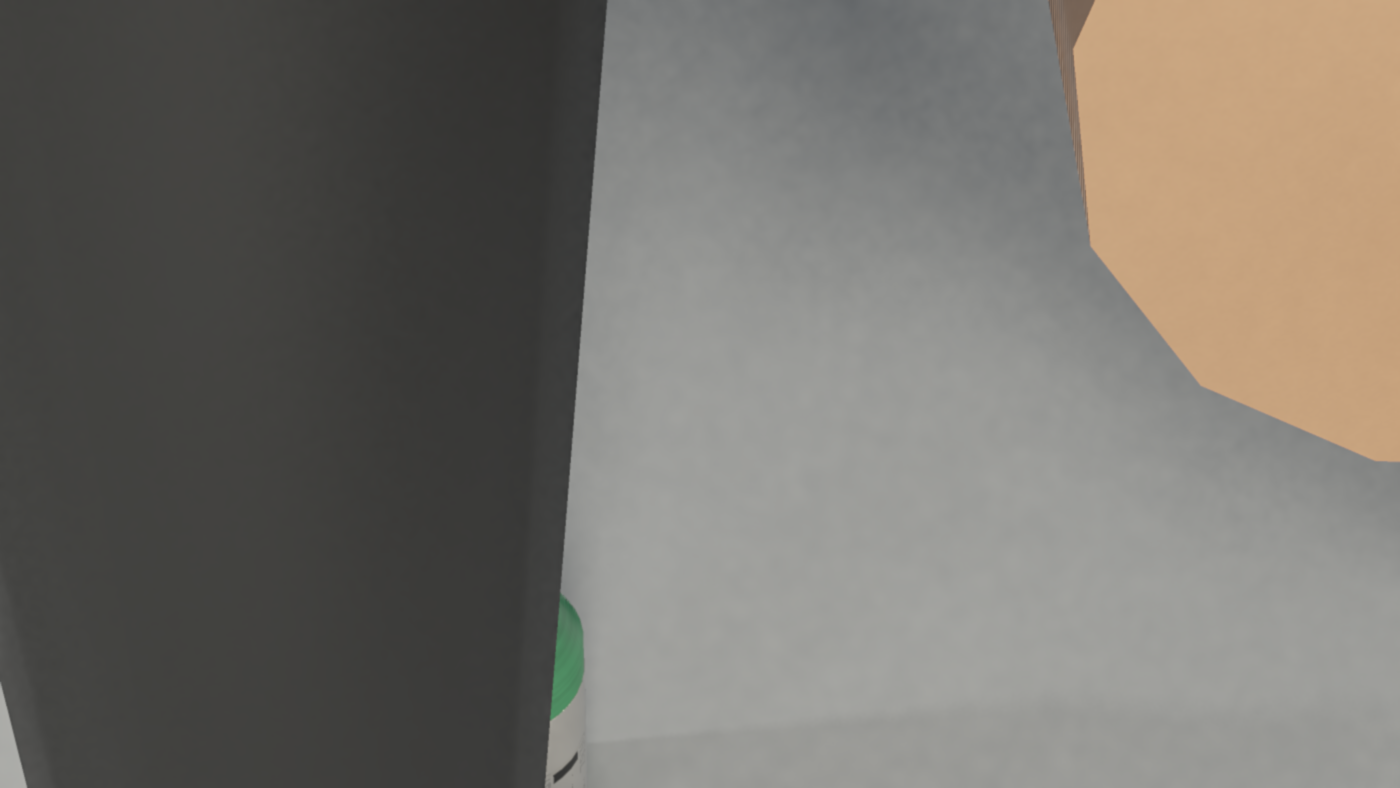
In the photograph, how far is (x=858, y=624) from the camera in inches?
26.51

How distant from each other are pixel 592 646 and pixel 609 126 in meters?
0.32

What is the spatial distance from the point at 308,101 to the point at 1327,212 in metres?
0.10

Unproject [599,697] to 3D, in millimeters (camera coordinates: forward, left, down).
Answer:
(647, 35, 105)

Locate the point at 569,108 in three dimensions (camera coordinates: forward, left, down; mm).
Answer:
(203, 14, -31)

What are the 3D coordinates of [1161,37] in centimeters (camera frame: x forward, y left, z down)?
(17.3, -4.3, -3.3)

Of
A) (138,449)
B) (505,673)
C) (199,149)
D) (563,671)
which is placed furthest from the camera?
(563,671)

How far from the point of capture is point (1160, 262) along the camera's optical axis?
191 millimetres

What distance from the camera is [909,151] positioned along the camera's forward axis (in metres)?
0.89

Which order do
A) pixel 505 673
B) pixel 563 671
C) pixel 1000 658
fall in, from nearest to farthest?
pixel 505 673 → pixel 563 671 → pixel 1000 658

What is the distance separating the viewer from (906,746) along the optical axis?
635mm

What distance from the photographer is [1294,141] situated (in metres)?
0.18

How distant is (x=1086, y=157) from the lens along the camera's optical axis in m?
0.18

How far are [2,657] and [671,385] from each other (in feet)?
1.69

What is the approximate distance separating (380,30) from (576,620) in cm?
39.2

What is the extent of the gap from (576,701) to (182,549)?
0.35m

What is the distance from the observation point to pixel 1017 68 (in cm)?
93.8

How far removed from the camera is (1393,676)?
0.66 meters

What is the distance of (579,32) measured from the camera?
19.8 cm

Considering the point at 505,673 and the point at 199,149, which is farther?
the point at 505,673

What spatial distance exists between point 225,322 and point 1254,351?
108mm

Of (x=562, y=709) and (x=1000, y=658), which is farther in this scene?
(x=1000, y=658)
